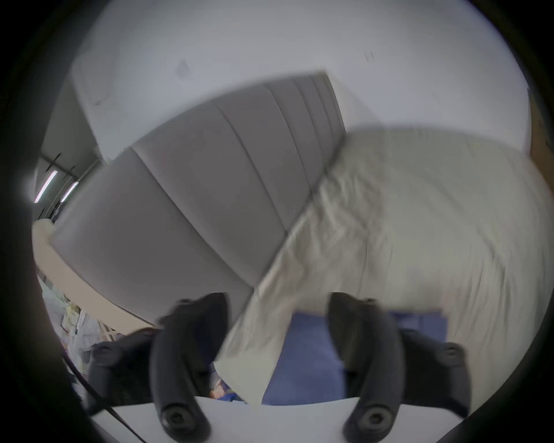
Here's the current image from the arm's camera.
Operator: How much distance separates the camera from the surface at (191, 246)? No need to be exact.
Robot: 9 inches
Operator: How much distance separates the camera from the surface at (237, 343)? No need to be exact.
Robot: 10 inches
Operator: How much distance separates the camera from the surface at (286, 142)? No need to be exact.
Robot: 15 inches
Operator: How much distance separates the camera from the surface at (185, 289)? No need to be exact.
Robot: 8 inches
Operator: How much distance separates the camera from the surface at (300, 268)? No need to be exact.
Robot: 14 inches
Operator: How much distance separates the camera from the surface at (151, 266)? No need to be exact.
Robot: 7 inches
